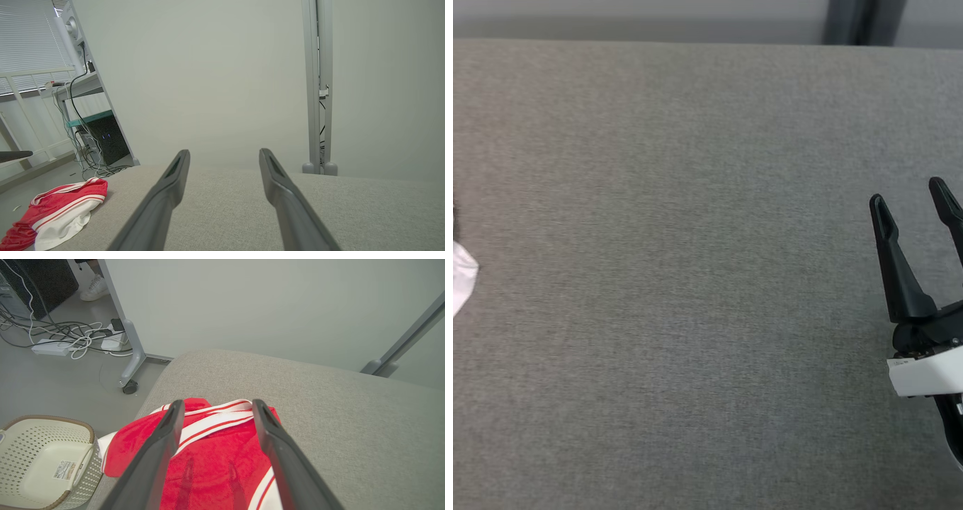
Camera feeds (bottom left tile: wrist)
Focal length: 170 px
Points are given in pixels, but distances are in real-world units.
Distance between pixel (334, 463) and pixel (243, 455) please
Answer:
I get 13.0 cm.
How far is the cream perforated basket @ (47, 419) to the garment @ (215, 454)?
Answer:
roughly 58.3 cm
What's the z-distance of the garment @ (215, 454) from the camera?
Answer:
Roughly 19.8 cm from the viewpoint.
What's the distance to the cream perforated basket @ (47, 419) from the camera position?
Answer:
48.4 cm.
How far is pixel (243, 455) from me, looking through this camera?
Answer:
20.0 cm, roughly.
what is distance of pixel (227, 427) to the camera
Answer:
Roughly 21.3 cm.
